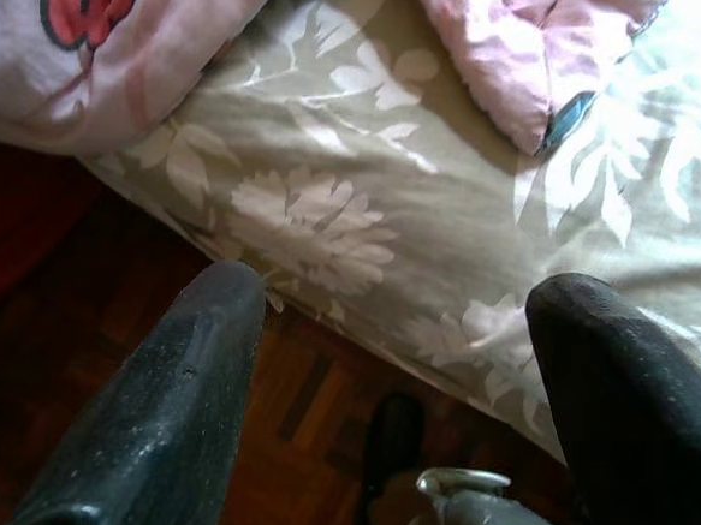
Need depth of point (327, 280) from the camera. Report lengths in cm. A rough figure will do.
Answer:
33 cm
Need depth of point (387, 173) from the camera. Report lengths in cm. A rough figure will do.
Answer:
28 cm
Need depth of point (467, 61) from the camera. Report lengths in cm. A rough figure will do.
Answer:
26 cm
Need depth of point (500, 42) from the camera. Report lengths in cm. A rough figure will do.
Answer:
25 cm
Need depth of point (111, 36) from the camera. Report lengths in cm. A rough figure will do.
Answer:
27 cm
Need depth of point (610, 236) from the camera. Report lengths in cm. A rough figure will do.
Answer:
27 cm
